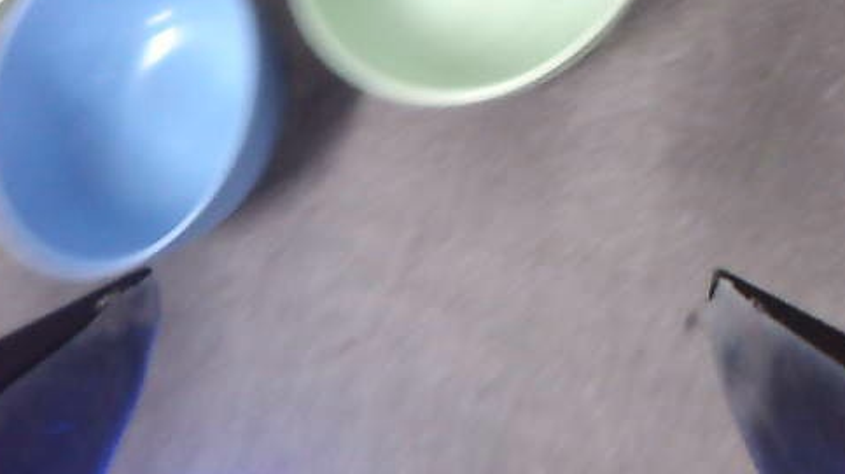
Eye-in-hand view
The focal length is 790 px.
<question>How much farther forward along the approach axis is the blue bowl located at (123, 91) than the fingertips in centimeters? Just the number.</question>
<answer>23.7</answer>
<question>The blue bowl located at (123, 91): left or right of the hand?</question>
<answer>left</answer>
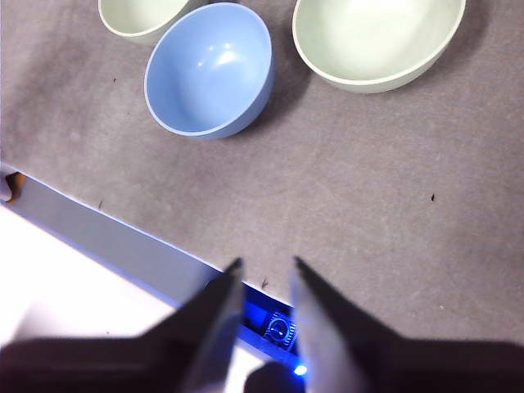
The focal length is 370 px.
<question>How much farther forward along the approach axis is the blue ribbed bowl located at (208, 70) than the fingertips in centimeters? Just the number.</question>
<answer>31.6</answer>
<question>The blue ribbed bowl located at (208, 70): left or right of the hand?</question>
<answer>left</answer>
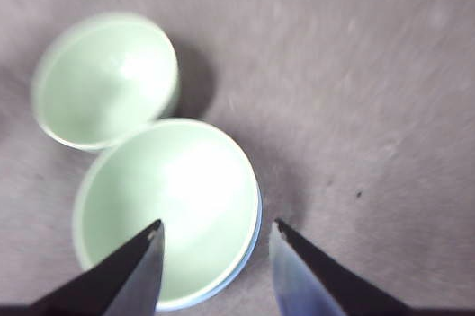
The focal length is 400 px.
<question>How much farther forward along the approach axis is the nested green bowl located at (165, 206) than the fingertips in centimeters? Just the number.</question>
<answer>19.4</answer>
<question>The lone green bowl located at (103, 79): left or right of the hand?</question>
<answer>left</answer>
